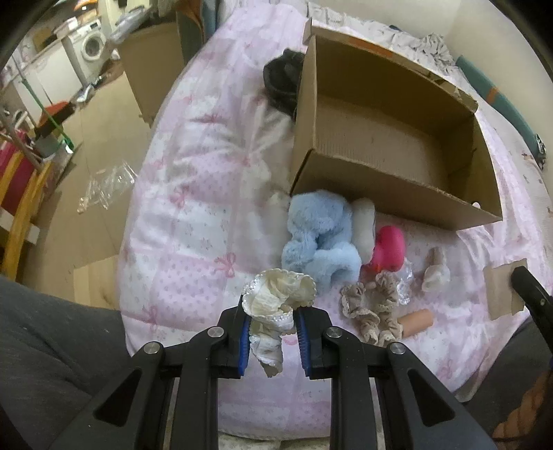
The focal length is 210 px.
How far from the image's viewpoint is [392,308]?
169mm

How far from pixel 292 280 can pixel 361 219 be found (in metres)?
0.109

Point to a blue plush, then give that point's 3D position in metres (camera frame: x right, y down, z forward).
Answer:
(320, 242), at (0.039, 0.006, 0.176)

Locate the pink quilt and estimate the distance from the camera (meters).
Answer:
(194, 208), 0.205 meters

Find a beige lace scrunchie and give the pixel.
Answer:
[372, 313]

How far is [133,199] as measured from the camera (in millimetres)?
232

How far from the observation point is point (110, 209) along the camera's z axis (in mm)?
720

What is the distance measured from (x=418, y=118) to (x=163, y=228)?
0.396 meters

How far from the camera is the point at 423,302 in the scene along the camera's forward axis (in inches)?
7.58

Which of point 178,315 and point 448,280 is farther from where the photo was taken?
point 448,280

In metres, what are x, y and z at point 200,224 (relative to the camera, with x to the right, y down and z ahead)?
(-0.072, -0.011, 0.200)

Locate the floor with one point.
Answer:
[100,114]

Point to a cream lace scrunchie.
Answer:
(278, 301)

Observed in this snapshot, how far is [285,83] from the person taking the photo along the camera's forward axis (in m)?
0.266

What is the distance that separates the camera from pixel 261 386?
0.449 feet

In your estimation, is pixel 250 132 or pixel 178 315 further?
pixel 250 132

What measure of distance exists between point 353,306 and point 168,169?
259 mm

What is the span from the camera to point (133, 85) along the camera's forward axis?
1.923ft

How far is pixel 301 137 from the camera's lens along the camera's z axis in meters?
0.181

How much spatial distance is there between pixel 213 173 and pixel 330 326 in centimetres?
18.7

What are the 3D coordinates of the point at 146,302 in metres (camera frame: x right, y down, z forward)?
(-0.113, 0.059, 0.158)

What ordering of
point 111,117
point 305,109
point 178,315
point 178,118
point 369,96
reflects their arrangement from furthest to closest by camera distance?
1. point 111,117
2. point 178,118
3. point 369,96
4. point 305,109
5. point 178,315

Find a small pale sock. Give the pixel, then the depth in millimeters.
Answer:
[436,273], 177 millimeters
